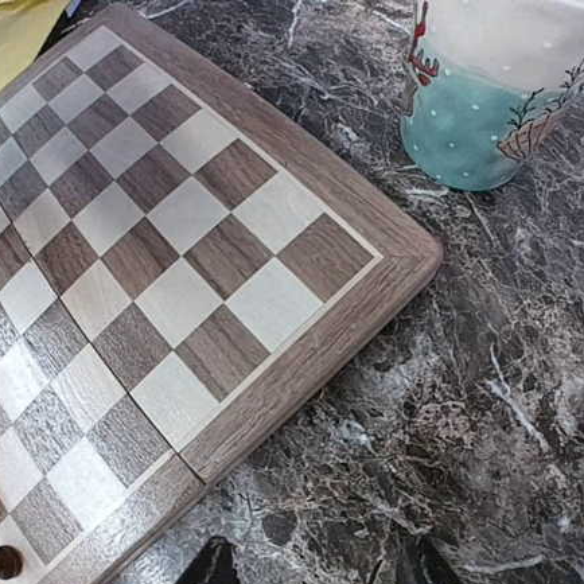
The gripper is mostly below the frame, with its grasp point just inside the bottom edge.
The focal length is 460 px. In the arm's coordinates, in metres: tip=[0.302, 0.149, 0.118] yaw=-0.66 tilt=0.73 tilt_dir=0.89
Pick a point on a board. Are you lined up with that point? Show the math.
Board: pixel (168, 265)
Spot straight below the gripper: (315, 507)
Offset right in the image ≈ -0.065 m
Offset up in the image ≈ 0.105 m
Image right, in the arm's axes = (cos(yaw), sin(yaw)) = (cos(-0.66), sin(-0.66)) = (0.790, -0.613)
Image up, in the arm's axes = (-sin(yaw), cos(yaw)) = (0.613, 0.790)
Move = offset right × image right + offset up × image up = -0.065 × (0.790, -0.613) + 0.105 × (0.613, 0.790) = (0.013, 0.123) m
New position = tip + move = (0.302, 0.149) + (0.013, 0.123) = (0.315, 0.272) m
Length of the move = √(0.013² + 0.123²) = 0.124 m
Lined up (within 0.02 m)? 0.124 ≥ 0.02, so no
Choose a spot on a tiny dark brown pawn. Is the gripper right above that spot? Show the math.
Tiny dark brown pawn: pixel (3, 564)
Spot straight below the gripper: (315, 507)
Offset right in the image ≈ -0.142 m
Offset up in the image ≈ -0.036 m
Image right, in the arm's axes = (cos(yaw), sin(yaw)) = (cos(-0.66), sin(-0.66)) = (0.790, -0.613)
Image up, in the arm's axes = (-sin(yaw), cos(yaw)) = (0.613, 0.790)
Move = offset right × image right + offset up × image up = -0.142 × (0.790, -0.613) + (-0.036) × (0.613, 0.790) = (-0.134, 0.059) m
New position = tip + move = (0.302, 0.149) + (-0.134, 0.059) = (0.168, 0.208) m
Length of the move = √((-0.134)² + 0.059²) = 0.146 m
Lined up (within 0.02 m)? 0.146 ≥ 0.02, so no
